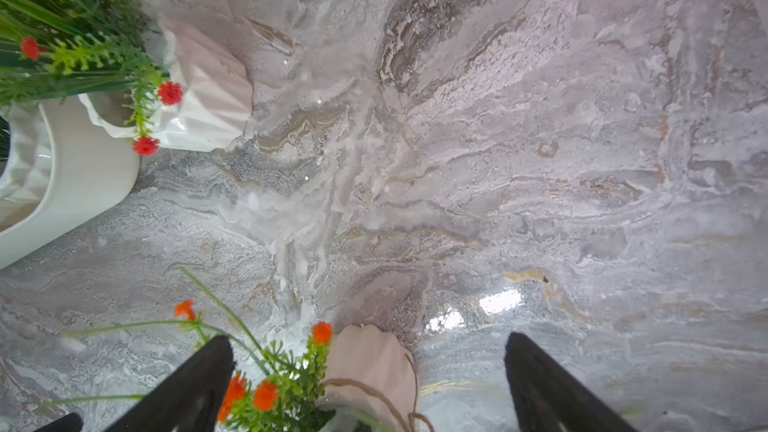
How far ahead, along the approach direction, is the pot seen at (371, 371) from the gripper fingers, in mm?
The pot seen at (371, 371) is 55 mm ahead.
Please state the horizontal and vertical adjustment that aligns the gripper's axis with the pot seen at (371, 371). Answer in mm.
Go 3 mm to the right and 95 mm down.
